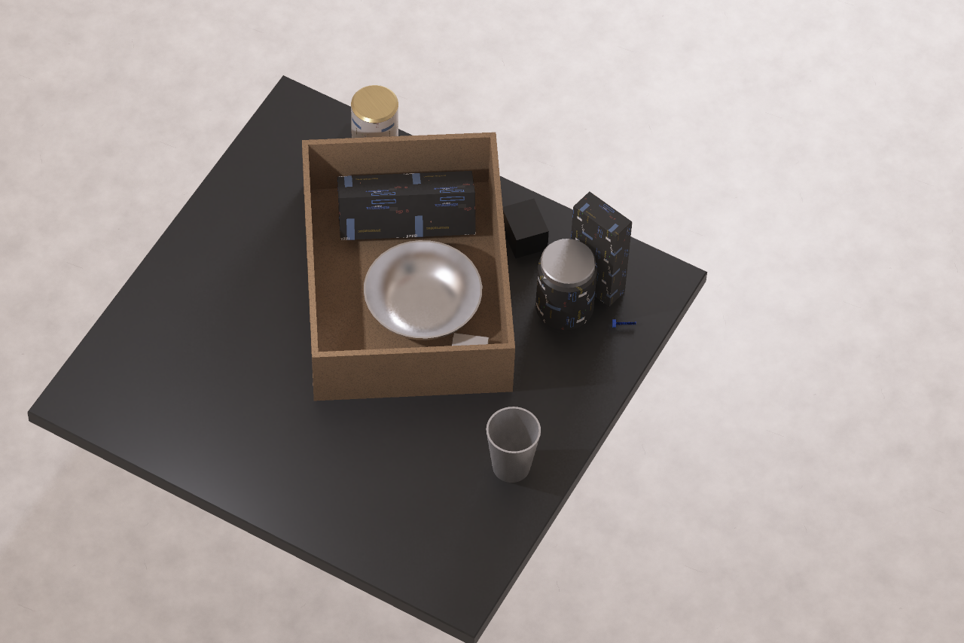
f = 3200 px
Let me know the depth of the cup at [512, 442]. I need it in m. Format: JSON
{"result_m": 4.75}
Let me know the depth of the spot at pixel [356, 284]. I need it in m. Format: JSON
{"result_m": 4.92}
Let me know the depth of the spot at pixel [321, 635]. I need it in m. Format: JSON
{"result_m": 5.57}
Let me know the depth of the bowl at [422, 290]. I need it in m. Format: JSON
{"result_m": 4.92}
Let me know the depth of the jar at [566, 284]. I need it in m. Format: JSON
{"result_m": 4.79}
